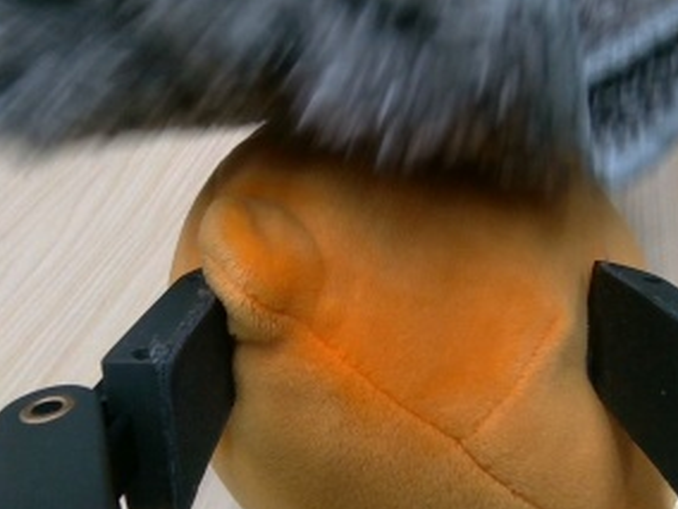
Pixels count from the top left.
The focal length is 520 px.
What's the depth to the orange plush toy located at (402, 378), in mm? 78
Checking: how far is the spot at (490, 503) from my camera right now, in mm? 74
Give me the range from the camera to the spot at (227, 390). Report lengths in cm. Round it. 8
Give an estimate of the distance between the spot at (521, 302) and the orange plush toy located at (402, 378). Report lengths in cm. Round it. 2
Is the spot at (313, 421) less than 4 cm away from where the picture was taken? no
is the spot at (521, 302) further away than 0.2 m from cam no
